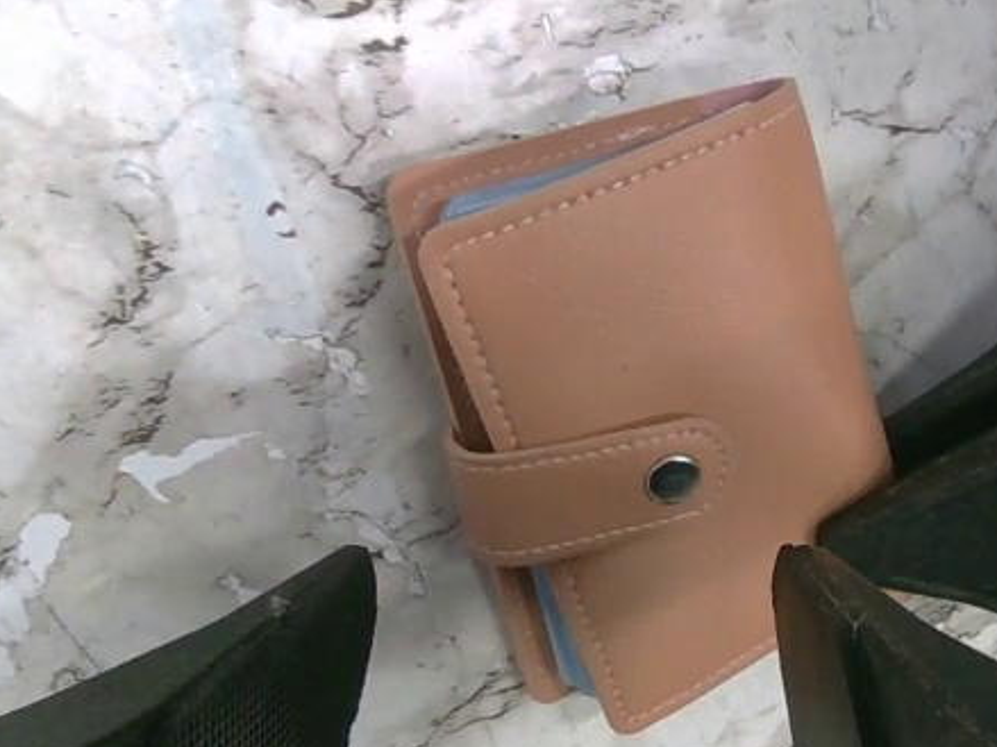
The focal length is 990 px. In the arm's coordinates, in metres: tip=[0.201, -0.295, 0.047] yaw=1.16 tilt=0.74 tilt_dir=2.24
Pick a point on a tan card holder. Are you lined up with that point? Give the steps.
Tan card holder: at (664, 441)
Where the gripper would land if lowered straight down: (538, 533)
Gap right in the image ≈ 0.021 m
Gap up in the image ≈ 0.014 m
Image right, in the arm's axes = (cos(yaw), sin(yaw)) = (cos(1.16), sin(1.16)) = (0.399, 0.917)
Image up, in the arm's axes = (-sin(yaw), cos(yaw)) = (-0.917, 0.399)
Move = gap right · image right + gap up · image up = 0.021 · (0.399, 0.917) + 0.014 · (-0.917, 0.399) = (-0.004, 0.025) m
Goal = tip + move = (0.201, -0.295) + (-0.004, 0.025) = (0.197, -0.270) m
Distance to move = √((-0.004)² + 0.025²) = 0.025 m
Lined up (within 0.02 m)? 0.025 ≥ 0.02, so no
